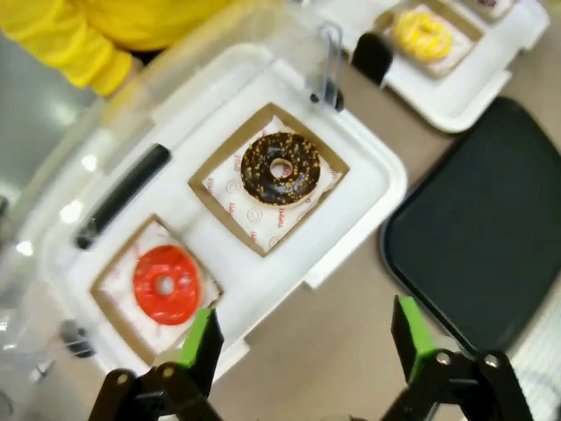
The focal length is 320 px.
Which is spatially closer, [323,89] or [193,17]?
[323,89]

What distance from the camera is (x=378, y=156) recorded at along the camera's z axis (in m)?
0.363

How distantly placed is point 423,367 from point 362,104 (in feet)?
1.231

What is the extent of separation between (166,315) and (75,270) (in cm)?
18.0

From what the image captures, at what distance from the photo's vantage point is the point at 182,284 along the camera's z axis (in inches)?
13.19

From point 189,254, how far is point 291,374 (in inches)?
7.43

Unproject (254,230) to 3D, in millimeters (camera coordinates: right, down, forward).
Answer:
(-38, 4, 374)

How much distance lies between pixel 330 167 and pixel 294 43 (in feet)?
0.589

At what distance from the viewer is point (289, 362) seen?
36.1cm

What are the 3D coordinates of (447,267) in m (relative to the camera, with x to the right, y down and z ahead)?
(0.202, 0.050, 0.362)

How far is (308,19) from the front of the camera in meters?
0.214

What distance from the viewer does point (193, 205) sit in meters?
0.387

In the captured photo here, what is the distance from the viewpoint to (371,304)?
365mm

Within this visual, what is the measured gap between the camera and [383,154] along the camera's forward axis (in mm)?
360

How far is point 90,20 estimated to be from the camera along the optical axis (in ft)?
1.109

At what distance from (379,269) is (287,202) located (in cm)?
13.9

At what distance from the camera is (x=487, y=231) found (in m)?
0.364

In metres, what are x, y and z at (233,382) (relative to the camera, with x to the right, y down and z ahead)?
(-0.067, 0.195, 0.360)
